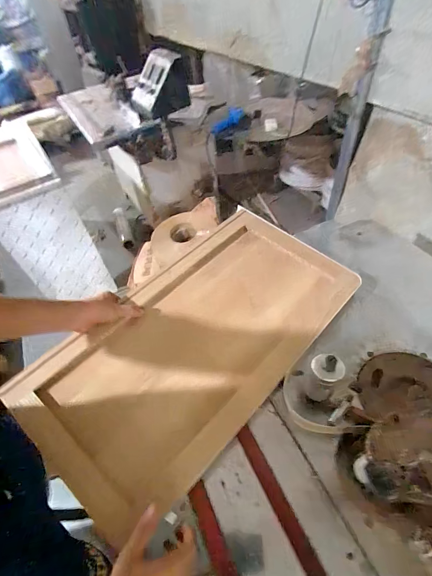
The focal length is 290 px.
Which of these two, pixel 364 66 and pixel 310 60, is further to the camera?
pixel 310 60

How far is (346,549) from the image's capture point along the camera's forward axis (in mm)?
377

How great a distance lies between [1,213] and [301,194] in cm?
201.5

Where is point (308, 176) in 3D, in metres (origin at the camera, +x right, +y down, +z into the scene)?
(0.775, -0.884, 2.632)

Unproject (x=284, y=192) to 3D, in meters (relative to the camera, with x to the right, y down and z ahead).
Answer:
(0.570, -0.746, 2.584)

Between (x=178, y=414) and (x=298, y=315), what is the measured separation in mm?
347

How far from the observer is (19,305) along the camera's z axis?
0.491 m

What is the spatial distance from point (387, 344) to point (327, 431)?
0.257 m

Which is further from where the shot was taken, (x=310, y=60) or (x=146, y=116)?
(x=146, y=116)

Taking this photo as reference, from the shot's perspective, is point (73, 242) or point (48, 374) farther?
point (73, 242)

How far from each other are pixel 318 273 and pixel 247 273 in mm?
176

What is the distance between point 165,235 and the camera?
1.886 metres

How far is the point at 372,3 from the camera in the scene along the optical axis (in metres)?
1.223

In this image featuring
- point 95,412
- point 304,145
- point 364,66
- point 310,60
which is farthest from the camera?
point 304,145

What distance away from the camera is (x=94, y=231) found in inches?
98.42

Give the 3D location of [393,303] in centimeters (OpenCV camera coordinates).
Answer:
(42.4, 4.9, 69.4)

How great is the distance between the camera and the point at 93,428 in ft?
1.619

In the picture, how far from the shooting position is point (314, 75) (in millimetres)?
1558

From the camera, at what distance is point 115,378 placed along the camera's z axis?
554 mm

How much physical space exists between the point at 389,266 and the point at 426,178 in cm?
61.2

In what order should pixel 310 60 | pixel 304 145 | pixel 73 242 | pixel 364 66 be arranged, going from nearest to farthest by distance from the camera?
pixel 364 66 < pixel 310 60 < pixel 73 242 < pixel 304 145

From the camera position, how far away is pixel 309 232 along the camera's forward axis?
983mm

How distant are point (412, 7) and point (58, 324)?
144.8 centimetres
